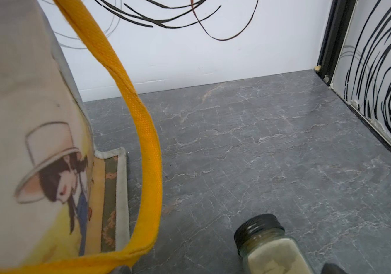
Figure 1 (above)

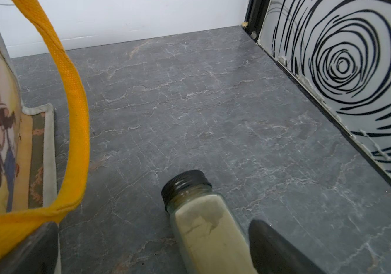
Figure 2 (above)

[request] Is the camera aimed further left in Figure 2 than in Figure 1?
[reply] no
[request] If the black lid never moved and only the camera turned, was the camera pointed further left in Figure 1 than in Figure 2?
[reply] yes
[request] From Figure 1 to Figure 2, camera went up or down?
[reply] down
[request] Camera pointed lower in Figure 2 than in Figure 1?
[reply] yes
